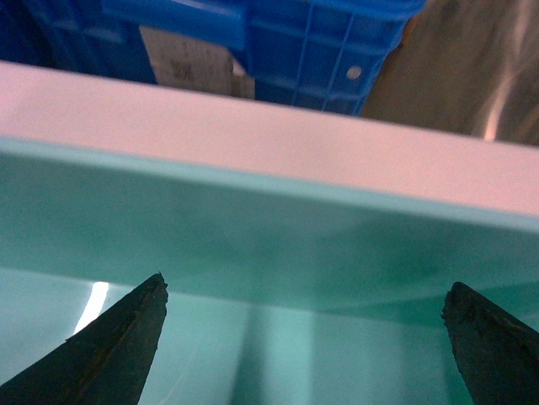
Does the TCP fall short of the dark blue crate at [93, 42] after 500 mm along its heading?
no
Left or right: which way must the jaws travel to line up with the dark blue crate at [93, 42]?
left
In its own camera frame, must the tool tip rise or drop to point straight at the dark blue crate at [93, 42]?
up
